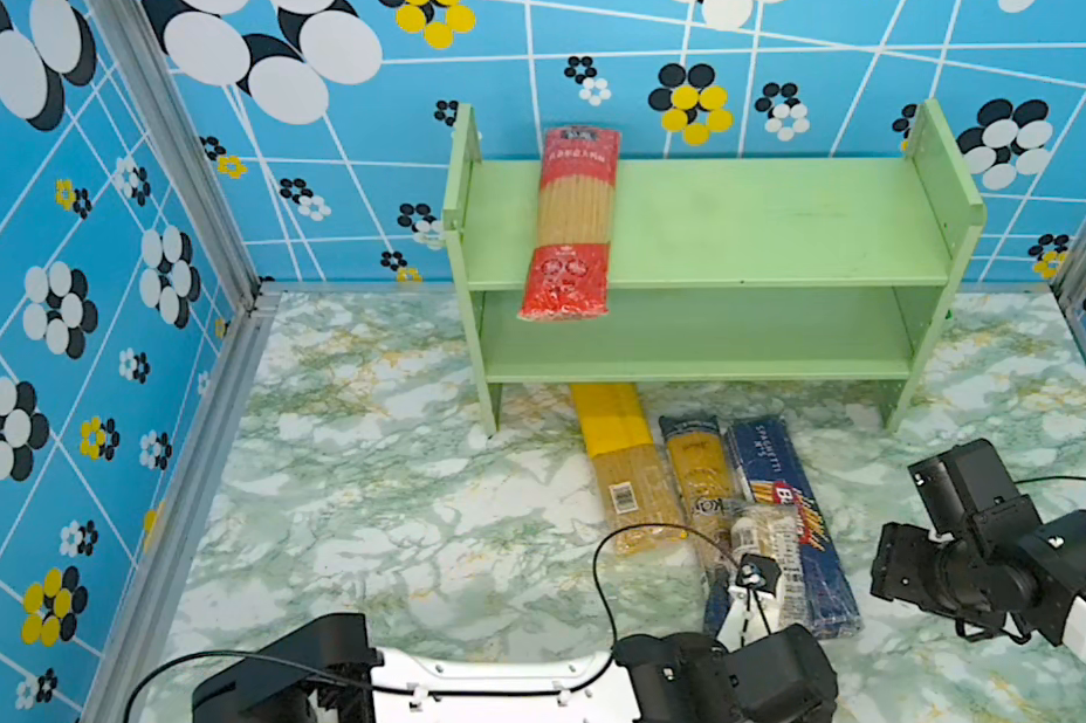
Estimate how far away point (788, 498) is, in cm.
96.7
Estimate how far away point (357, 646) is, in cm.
46.0
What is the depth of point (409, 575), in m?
0.95
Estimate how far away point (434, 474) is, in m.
1.03
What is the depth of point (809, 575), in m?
0.90
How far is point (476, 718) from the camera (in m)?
0.48
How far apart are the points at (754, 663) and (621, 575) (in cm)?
36.9
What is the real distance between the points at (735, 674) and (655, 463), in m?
0.43
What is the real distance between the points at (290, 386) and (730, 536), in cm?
59.9
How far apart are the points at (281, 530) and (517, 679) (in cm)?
57.6
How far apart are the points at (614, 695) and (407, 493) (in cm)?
53.7
